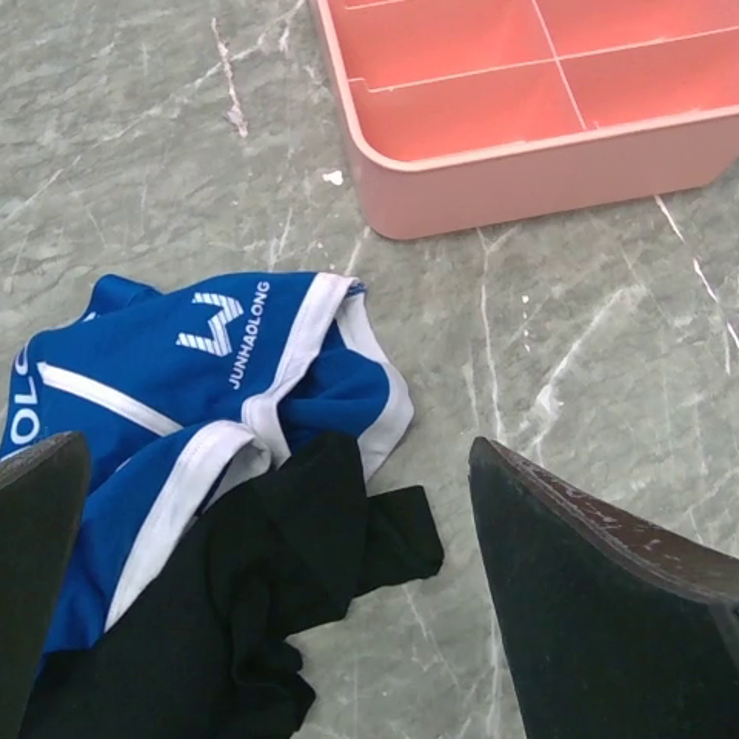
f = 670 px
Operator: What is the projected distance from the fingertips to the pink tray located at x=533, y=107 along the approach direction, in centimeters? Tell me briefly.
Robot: Around 26.8 cm to go.
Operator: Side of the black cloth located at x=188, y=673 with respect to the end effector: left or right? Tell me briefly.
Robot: Left, as far as I can tell.
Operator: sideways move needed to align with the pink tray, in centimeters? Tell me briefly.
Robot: Something like 13.2 cm right.
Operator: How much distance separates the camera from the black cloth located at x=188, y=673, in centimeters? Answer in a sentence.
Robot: That's 27.7 cm.
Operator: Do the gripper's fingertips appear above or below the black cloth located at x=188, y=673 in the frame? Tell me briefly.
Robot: The gripper's fingertips appear above the black cloth located at x=188, y=673 in the frame.
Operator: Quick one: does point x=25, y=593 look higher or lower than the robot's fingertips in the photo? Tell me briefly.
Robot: Point x=25, y=593 is lower in the photo.
